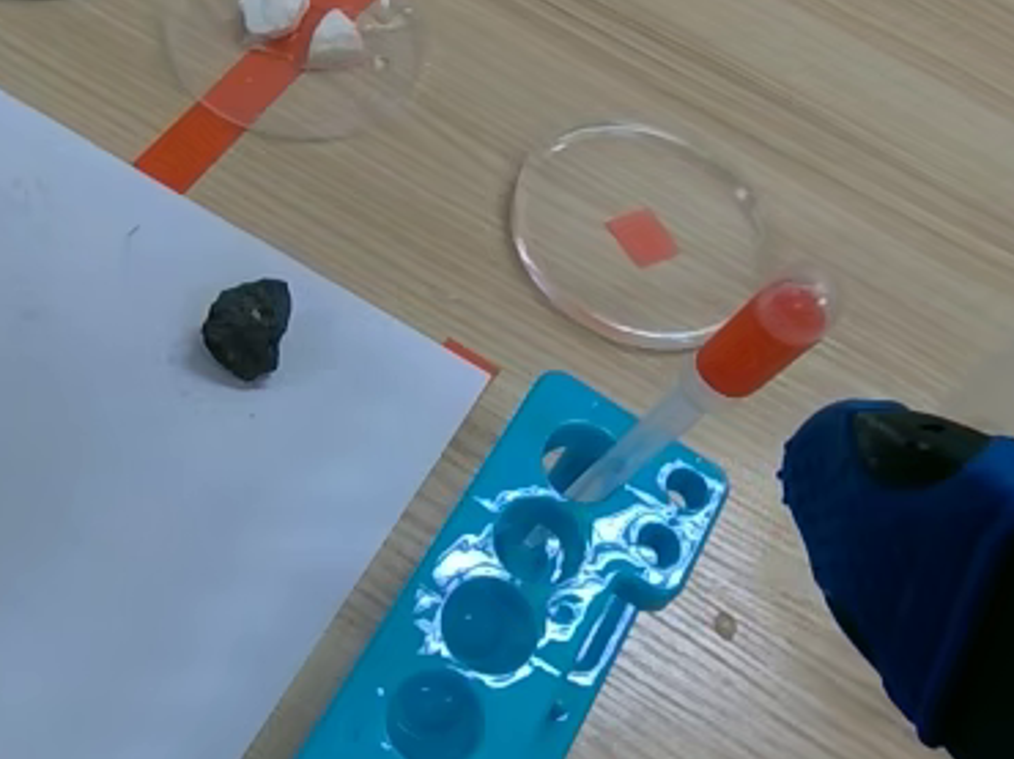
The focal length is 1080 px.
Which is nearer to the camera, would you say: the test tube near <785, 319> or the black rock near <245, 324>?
test tube

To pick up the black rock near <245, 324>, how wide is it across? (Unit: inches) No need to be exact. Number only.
1

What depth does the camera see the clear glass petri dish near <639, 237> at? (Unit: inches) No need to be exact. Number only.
14

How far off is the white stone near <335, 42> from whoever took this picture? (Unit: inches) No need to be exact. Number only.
14

